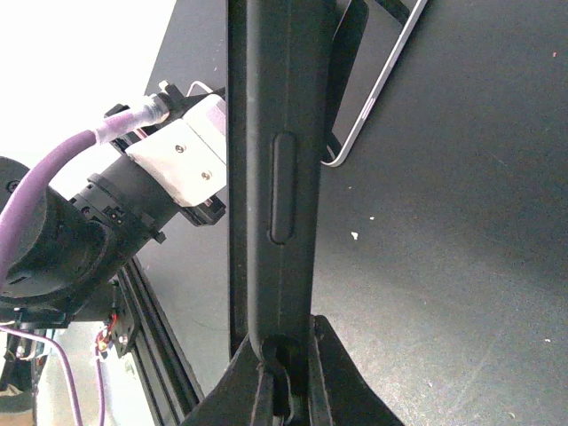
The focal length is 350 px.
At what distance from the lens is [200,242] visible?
40.8 cm

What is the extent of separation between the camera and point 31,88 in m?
0.620

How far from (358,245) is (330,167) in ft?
0.226

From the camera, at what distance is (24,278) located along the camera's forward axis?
0.158 m

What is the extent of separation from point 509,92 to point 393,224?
0.097m

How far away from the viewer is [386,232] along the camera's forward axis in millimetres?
229

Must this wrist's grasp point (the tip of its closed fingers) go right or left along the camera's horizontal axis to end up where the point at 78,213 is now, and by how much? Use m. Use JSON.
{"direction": "left", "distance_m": 0.109}

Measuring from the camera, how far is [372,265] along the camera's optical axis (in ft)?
0.763

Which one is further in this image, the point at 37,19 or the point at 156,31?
the point at 156,31

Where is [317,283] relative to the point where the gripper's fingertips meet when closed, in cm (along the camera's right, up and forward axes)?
(2.5, -2.0, 16.9)

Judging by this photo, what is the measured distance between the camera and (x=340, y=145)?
0.872ft

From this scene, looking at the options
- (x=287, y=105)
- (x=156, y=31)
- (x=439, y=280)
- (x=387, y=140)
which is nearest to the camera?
(x=287, y=105)

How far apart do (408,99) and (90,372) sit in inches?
26.22

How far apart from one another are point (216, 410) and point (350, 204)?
215 mm

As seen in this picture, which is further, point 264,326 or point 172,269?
point 172,269

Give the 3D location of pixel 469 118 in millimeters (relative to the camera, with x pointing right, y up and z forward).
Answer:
(111, 56, 202)

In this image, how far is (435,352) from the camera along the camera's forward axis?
192 mm

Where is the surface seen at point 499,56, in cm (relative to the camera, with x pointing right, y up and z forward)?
(12.5, 9.0, 19.6)

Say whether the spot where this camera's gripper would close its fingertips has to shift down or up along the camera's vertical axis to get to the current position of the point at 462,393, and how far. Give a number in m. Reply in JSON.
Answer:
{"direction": "down", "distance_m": 0.060}

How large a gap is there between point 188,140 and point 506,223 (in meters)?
0.172

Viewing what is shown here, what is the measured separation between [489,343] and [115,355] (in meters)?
0.528

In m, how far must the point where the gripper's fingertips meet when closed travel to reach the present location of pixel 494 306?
0.133

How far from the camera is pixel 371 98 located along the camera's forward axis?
0.249 metres

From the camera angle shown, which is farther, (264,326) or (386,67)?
(386,67)

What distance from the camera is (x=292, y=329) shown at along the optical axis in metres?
0.068

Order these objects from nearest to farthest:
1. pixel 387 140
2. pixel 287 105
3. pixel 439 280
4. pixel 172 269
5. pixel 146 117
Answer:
pixel 287 105
pixel 146 117
pixel 439 280
pixel 387 140
pixel 172 269

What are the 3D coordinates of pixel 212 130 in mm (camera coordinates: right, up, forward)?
(-34, 42, 175)
